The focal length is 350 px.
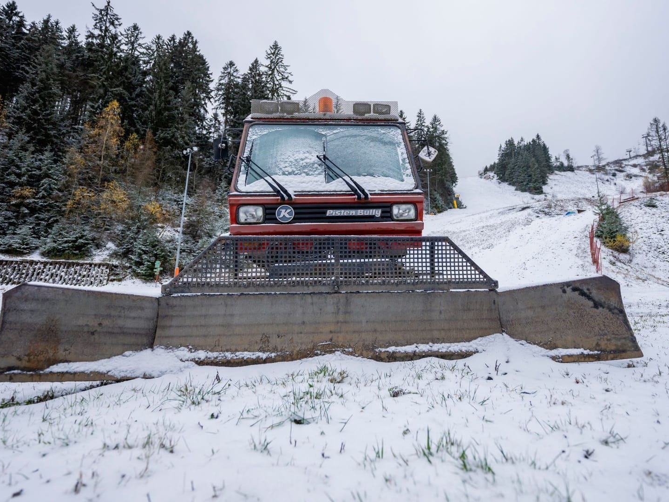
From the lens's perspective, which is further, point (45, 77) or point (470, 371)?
point (45, 77)

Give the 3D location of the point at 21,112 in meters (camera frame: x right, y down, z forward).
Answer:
(-21.86, -9.76, 26.22)

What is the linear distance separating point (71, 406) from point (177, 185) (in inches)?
1302

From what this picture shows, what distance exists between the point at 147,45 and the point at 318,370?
154ft

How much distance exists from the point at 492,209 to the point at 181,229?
3551cm

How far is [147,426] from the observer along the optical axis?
176 cm

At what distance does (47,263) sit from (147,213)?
19.1 feet

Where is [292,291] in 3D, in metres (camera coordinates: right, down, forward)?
(-0.34, 0.34, 2.98)

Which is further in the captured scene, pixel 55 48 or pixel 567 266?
pixel 55 48

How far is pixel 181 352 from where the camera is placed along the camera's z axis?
9.15ft

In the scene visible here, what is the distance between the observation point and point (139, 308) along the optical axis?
2792mm

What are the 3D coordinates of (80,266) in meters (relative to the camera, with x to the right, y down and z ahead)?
(-12.13, 0.75, 17.75)

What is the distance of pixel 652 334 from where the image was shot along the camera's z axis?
4.01 meters

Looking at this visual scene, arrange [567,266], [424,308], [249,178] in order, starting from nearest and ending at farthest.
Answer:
[424,308] < [249,178] < [567,266]

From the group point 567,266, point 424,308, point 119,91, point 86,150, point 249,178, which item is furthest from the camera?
point 119,91

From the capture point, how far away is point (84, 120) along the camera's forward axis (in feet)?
103

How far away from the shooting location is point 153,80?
113 ft

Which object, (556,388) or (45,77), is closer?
(556,388)

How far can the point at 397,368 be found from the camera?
269cm

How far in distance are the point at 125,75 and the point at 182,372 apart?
40.9 meters

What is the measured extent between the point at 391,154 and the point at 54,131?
31.5 m

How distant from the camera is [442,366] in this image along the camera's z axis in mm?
2679

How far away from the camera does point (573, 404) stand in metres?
1.89
